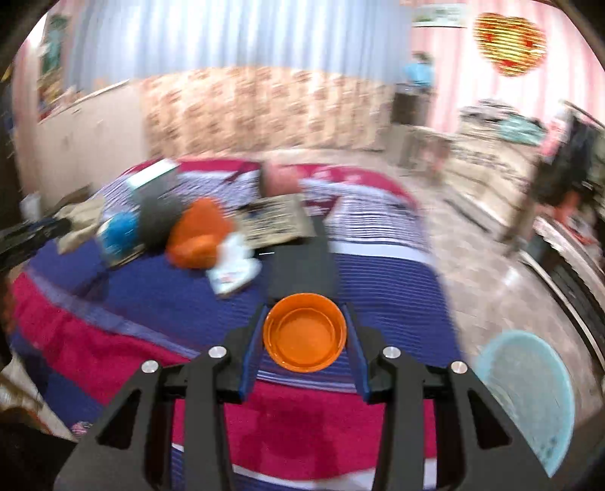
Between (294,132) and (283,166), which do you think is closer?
(283,166)

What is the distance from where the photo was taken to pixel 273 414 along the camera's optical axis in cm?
14.5

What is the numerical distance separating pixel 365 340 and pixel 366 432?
0.122 meters

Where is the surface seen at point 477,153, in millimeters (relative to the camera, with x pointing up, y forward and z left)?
(748, 1352, -1378)

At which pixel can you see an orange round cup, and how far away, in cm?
(304, 336), 9.9 cm

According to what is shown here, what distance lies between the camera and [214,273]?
0.250 m

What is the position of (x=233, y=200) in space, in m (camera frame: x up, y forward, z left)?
(0.082, 0.383, 0.120)

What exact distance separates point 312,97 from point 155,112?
1.648m

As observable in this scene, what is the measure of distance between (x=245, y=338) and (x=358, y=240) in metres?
0.266

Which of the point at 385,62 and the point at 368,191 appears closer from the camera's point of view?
the point at 368,191

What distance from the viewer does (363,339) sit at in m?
0.084

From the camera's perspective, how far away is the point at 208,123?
76.69 inches

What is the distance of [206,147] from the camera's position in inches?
82.42

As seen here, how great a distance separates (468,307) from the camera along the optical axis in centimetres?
87.1

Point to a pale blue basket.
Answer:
[529, 397]

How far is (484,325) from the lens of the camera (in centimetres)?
78.3

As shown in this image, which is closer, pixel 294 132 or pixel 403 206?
pixel 403 206

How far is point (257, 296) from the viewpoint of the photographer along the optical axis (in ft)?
0.781

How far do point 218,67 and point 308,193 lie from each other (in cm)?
217.1
